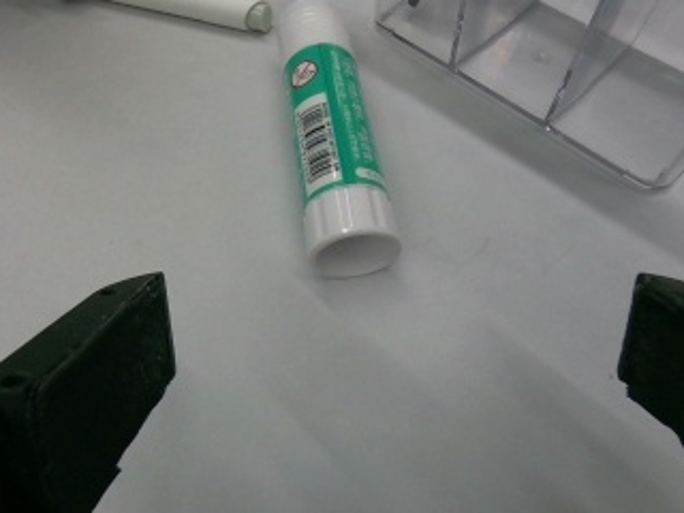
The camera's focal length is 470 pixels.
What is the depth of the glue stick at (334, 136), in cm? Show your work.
Real size: about 2.2 cm
Opposite edges: (295, 146), (368, 128)
Size in pixels = sqrt((368 - 295)^2 + (146 - 128)^2) = 75 px
Distance from the camera = focal length * real size / size in pixels = 470 * 2.2 / 75 = 13.8 cm
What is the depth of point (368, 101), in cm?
17.0
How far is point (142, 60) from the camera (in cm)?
18.5
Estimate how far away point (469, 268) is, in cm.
13.7
